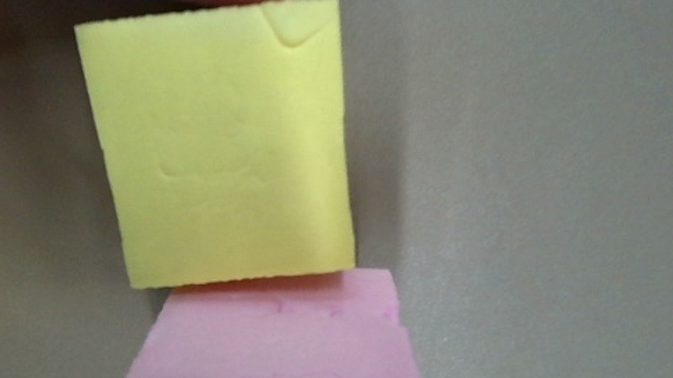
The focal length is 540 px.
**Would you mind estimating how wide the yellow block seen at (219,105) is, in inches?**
2.2in

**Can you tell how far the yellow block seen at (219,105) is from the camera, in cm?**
12.3cm

